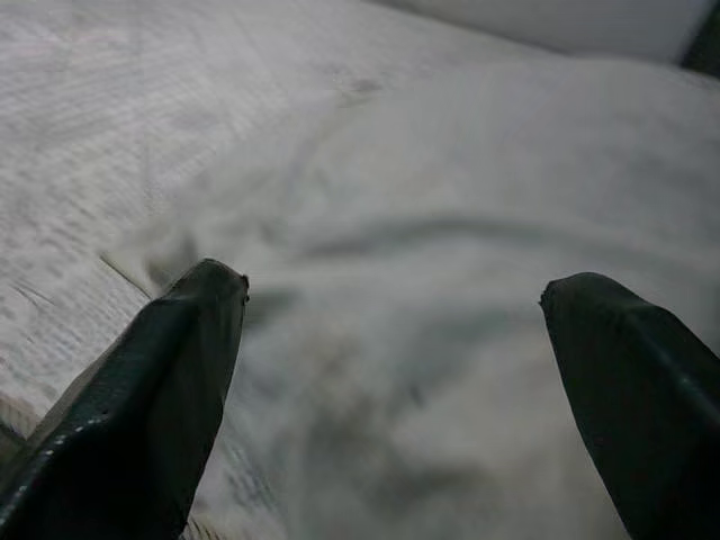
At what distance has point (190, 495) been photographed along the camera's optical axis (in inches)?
2.94

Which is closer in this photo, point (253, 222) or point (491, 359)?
point (491, 359)

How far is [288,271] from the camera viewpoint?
187 mm

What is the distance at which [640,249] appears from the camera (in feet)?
0.562

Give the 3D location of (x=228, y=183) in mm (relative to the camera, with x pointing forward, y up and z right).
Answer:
(259, 47, -73)

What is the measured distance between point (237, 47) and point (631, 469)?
868 mm

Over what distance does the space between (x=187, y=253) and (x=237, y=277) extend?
160 mm

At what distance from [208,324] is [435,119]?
0.193m

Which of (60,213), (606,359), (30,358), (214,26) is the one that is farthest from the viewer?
(214,26)

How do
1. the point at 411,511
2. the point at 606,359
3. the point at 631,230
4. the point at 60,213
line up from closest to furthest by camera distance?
the point at 606,359 → the point at 411,511 → the point at 631,230 → the point at 60,213

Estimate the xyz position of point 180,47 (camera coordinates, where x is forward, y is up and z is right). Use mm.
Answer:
(748, 358, -290)

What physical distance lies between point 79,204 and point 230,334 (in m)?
0.360

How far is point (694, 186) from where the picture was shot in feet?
0.697

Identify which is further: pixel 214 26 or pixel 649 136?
pixel 214 26

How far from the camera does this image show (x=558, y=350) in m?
0.099

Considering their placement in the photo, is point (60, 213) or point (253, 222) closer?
point (253, 222)

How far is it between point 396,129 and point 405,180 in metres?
0.047

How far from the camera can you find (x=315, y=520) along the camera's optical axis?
0.163 metres

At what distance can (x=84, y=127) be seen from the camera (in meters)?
0.485

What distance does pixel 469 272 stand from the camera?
0.531ft

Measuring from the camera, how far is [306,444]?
0.163m

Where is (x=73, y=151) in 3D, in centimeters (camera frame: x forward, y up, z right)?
(44.4, 11.2, -27.5)

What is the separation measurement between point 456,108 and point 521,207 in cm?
8.9
